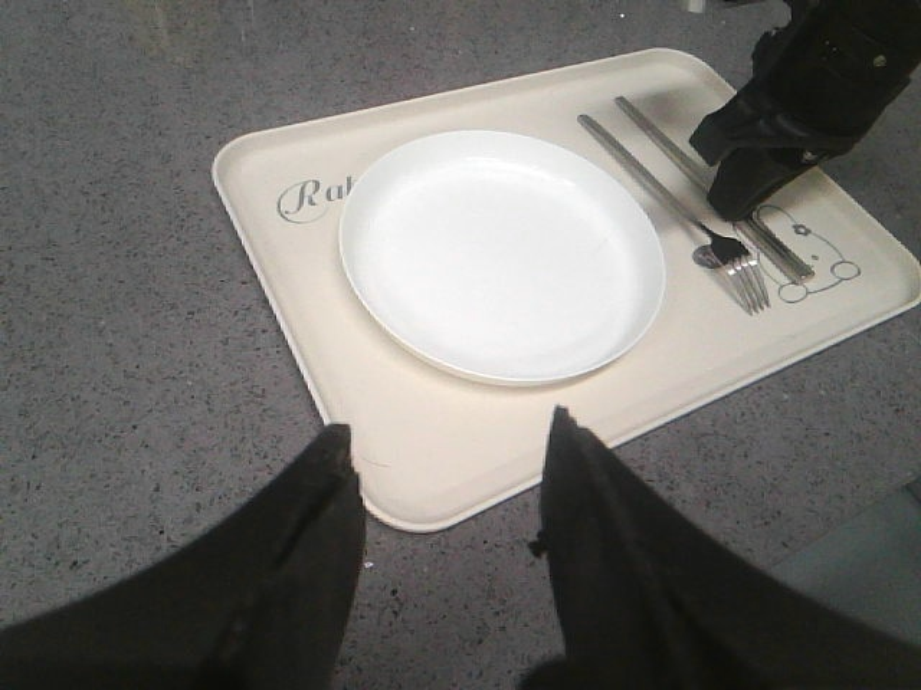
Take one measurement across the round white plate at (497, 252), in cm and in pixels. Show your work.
Real span ≈ 18.1 cm
Edges: (340, 231), (664, 285)
Span in the image = √((664 − 340)² + (285 − 231)²) = 328 px
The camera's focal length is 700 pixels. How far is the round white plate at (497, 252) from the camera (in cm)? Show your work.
Distance = focal length × real span ÷ span in the image = 700 × 18.1 ÷ 328 = 38.6 cm
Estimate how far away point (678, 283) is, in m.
0.415
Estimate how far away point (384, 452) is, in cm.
32.8
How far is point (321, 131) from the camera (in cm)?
44.5
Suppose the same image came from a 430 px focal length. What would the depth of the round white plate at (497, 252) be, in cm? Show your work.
Distance = focal length × real span ÷ span in the image = 430 × 18.1 ÷ 328 = 23.7 cm
